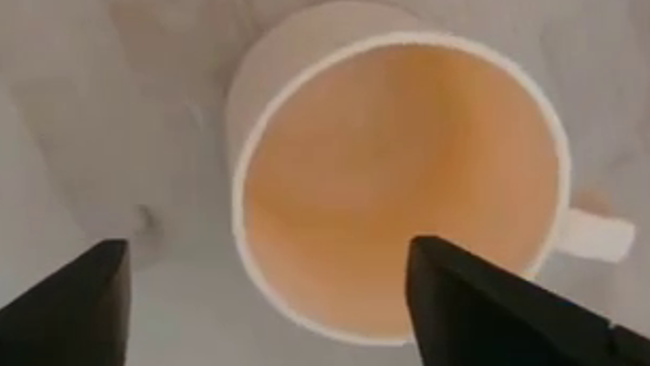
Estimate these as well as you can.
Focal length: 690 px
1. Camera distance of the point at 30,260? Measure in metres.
0.261 m
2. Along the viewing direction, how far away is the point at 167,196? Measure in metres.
0.262 m
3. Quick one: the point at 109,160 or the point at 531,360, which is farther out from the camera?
the point at 109,160
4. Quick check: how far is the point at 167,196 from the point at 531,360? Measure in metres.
0.201 m
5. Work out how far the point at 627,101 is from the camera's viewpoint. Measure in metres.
0.281 m
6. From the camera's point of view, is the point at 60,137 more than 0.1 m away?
yes
